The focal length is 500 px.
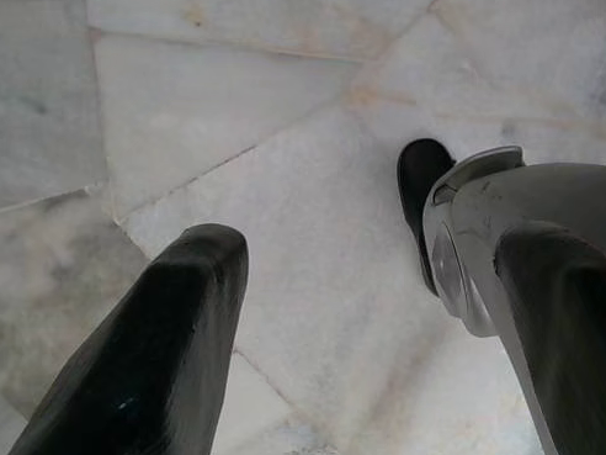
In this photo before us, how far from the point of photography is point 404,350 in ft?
2.08

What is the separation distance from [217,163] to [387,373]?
0.34m

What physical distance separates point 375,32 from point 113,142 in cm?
35.4

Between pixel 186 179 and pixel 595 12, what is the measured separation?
0.53 meters

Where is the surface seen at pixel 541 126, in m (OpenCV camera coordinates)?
(0.285, -0.120, 0.568)

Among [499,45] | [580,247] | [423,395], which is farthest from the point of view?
[423,395]

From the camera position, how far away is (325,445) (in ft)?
2.20

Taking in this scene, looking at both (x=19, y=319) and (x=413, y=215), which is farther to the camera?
(x=19, y=319)

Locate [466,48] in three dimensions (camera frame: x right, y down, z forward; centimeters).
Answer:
(19.3, -21.1, 56.7)

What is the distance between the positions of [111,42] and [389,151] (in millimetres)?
371

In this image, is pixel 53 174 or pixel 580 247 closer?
pixel 580 247

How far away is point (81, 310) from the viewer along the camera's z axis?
692mm

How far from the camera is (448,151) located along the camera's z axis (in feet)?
1.93

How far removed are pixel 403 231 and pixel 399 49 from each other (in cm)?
21.8

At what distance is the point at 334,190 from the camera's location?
616 millimetres

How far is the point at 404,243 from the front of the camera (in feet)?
2.01

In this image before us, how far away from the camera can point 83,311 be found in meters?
0.69

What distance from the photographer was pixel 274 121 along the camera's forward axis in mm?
614

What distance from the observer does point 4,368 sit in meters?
0.73

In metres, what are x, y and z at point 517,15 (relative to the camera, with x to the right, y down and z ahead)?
(0.251, -0.247, 0.553)

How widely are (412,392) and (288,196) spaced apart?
299mm

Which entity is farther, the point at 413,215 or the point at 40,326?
the point at 40,326

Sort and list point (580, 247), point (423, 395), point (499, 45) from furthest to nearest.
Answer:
point (423, 395)
point (499, 45)
point (580, 247)
